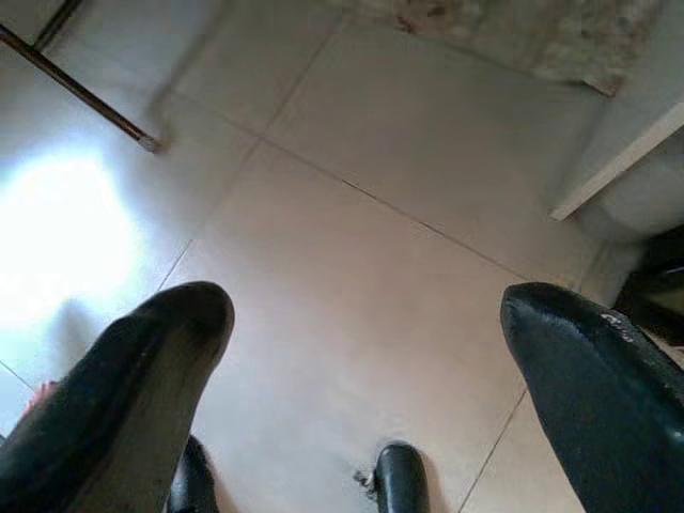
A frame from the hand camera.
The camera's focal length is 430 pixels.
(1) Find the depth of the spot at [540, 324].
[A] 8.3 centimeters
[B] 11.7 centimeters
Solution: A
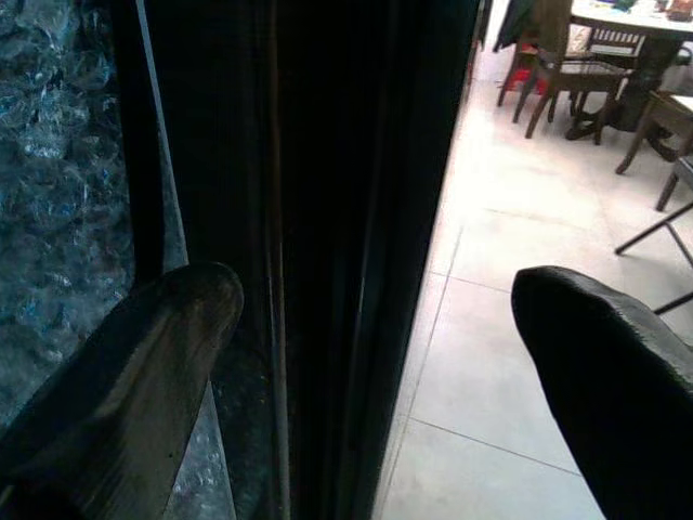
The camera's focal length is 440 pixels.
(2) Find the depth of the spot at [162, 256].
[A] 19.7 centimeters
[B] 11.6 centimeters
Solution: B
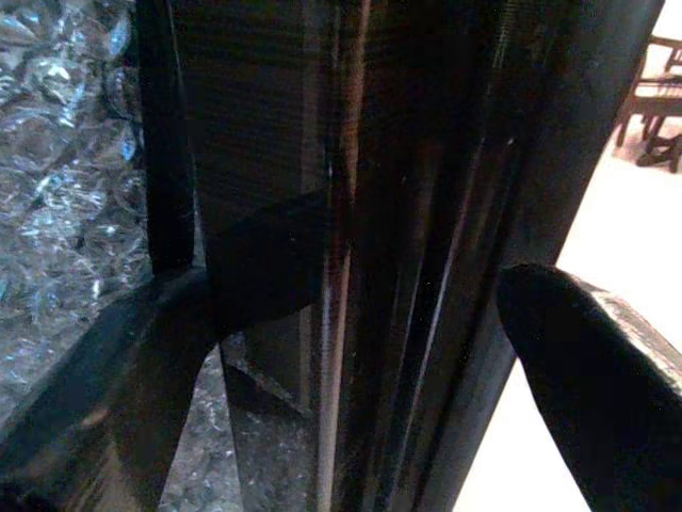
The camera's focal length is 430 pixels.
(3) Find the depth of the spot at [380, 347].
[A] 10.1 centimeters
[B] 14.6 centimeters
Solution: A
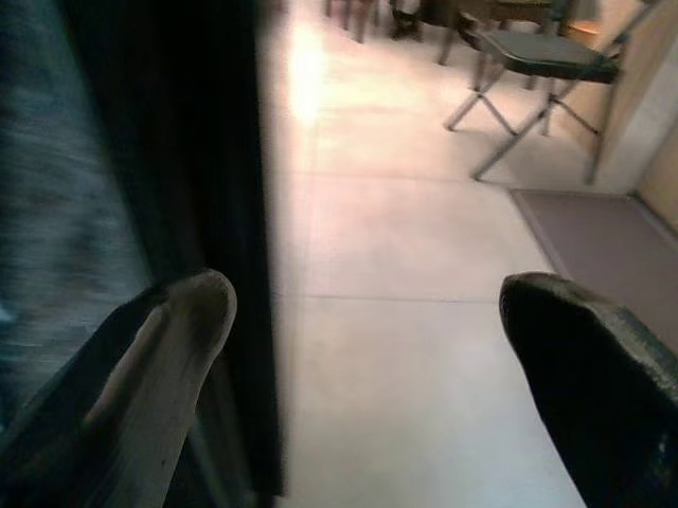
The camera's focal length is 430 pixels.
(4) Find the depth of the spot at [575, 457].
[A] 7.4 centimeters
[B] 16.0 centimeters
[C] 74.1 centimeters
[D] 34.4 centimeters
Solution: A
